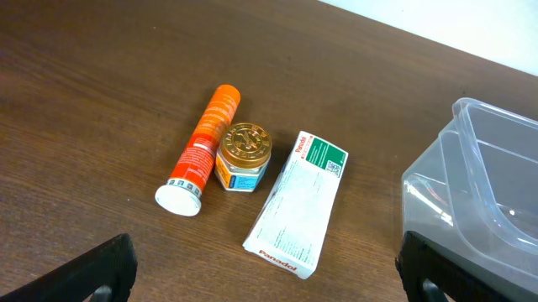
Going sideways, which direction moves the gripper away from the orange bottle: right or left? right
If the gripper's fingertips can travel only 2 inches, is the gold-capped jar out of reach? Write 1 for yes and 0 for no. 1
